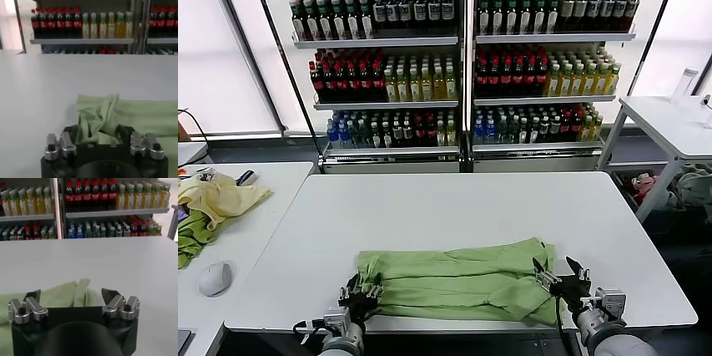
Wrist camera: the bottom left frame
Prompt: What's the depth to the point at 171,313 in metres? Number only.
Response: 0.30

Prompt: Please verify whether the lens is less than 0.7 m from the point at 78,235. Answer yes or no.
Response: No.

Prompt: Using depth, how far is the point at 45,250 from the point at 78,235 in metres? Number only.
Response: 0.91

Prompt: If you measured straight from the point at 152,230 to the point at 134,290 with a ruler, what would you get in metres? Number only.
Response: 1.21

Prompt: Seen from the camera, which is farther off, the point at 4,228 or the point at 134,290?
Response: point at 4,228

